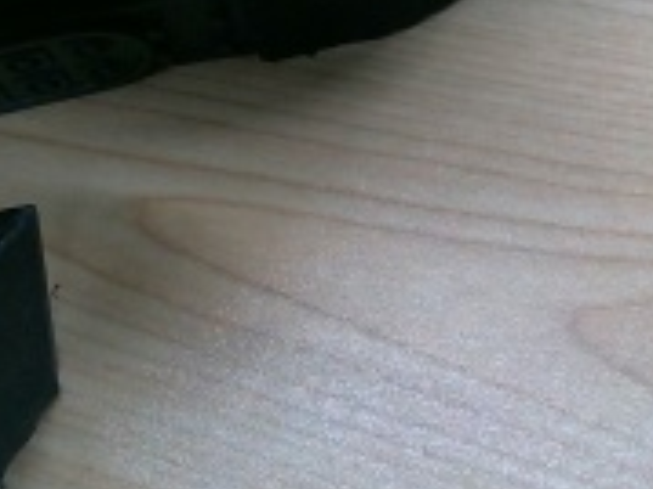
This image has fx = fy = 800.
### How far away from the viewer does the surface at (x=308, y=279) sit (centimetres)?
The surface at (x=308, y=279) sits about 11.2 centimetres away.

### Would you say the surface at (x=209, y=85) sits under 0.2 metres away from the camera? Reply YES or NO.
YES

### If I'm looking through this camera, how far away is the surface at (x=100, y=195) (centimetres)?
I'd estimate 11.8 centimetres.

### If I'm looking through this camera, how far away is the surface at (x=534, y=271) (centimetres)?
That's 11.0 centimetres.

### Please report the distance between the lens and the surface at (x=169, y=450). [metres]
0.104 metres, roughly.

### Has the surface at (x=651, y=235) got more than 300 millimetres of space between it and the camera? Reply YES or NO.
NO

